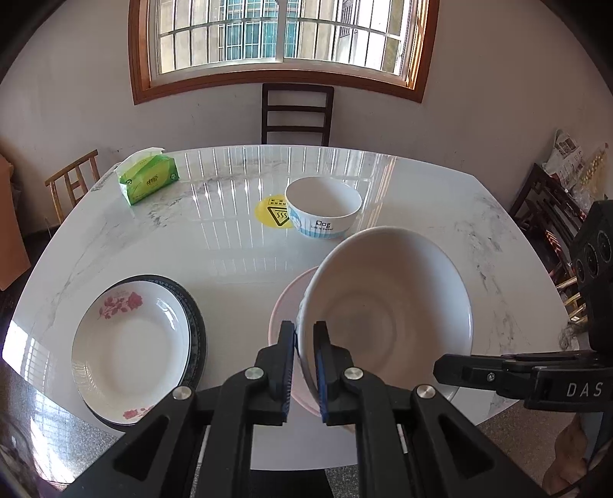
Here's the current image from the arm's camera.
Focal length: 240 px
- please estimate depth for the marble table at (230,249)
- 0.339 metres
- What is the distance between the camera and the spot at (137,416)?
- 0.148 metres
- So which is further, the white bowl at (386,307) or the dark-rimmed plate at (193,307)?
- the dark-rimmed plate
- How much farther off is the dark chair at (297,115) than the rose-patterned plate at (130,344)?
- 0.793 metres
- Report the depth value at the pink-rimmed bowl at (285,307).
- 0.193 metres
